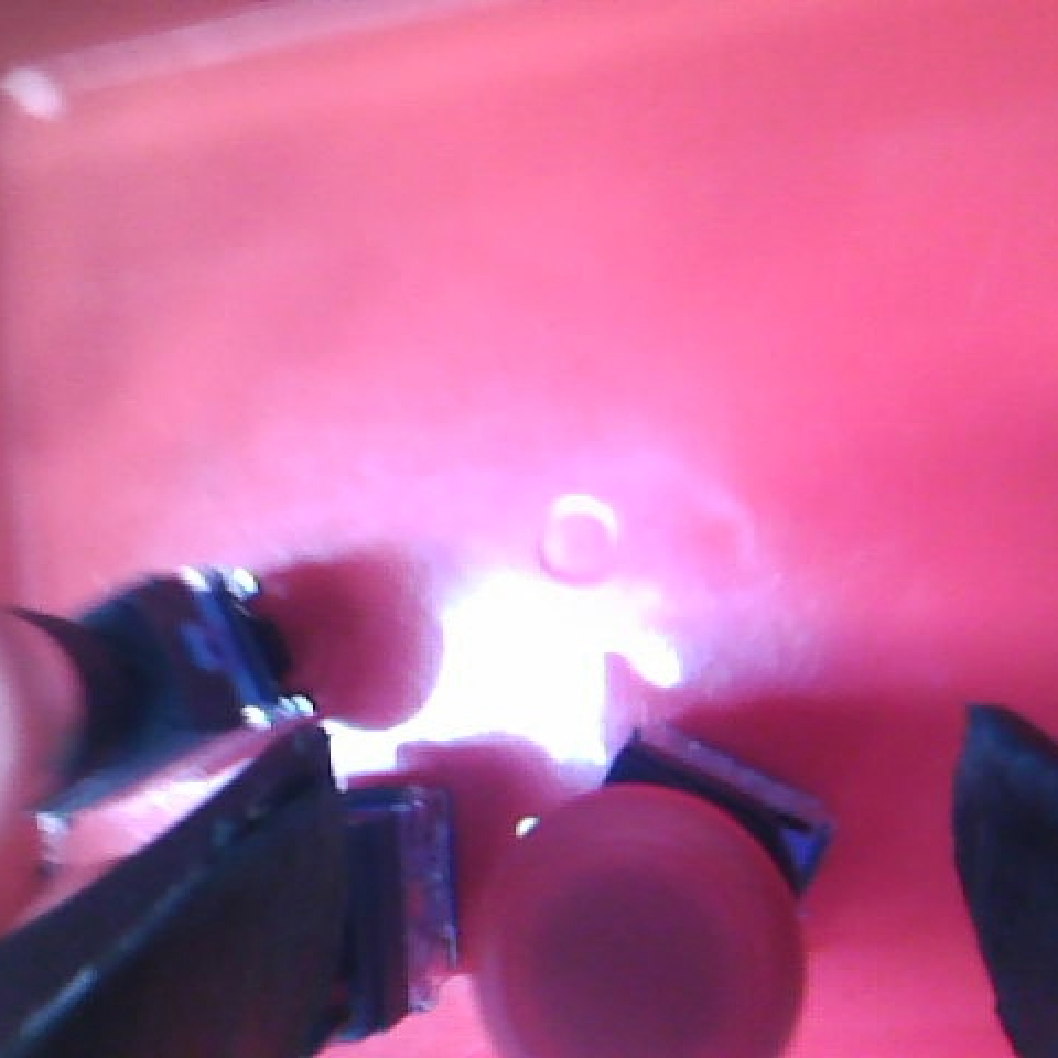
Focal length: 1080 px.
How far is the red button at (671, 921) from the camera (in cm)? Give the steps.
True span ≈ 3.7 cm
Edge pixels: (474, 921), (799, 921)
Span in pixels = 799 − 474 = 325 px
Distance from the camera = focal length × true span ÷ span in pixels = 1080 × 3.7 ÷ 325 = 12.3 cm
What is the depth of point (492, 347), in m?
0.207
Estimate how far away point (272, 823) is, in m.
0.093
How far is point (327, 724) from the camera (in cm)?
20.7
